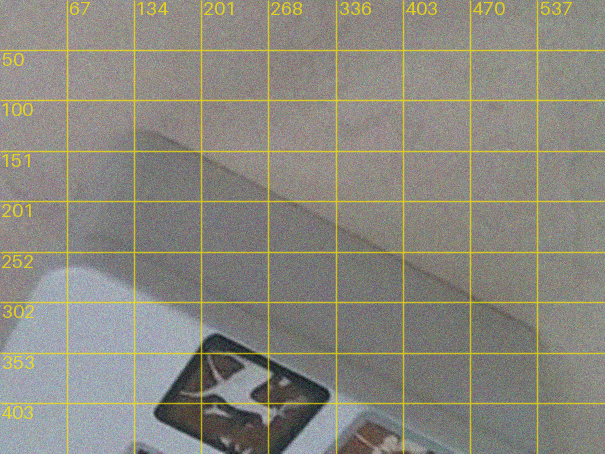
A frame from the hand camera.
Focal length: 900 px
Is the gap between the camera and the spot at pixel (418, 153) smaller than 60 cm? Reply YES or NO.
YES.
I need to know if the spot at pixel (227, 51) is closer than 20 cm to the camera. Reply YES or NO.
NO.
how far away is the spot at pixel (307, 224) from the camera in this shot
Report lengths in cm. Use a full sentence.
Looking through the camera, the spot at pixel (307, 224) is about 31.1 cm away.
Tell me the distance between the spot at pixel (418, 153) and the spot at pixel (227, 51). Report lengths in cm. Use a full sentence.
The direct distance between the spot at pixel (418, 153) and the spot at pixel (227, 51) works out to 7.2 cm.
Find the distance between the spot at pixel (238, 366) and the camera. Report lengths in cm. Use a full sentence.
Seen from the camera, the spot at pixel (238, 366) lies at a depth of 24.8 cm.
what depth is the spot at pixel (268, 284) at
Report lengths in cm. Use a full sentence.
The spot at pixel (268, 284) is at a depth of 27.3 cm.
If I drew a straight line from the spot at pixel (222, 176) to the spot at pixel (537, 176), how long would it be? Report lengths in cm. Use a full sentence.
The distance of the spot at pixel (222, 176) from the spot at pixel (537, 176) is about 10.3 cm.
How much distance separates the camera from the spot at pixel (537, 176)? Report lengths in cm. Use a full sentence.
The depth at the spot at pixel (537, 176) is 30.5 cm.
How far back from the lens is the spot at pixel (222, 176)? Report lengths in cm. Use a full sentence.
The depth of the spot at pixel (222, 176) is 30.5 cm.
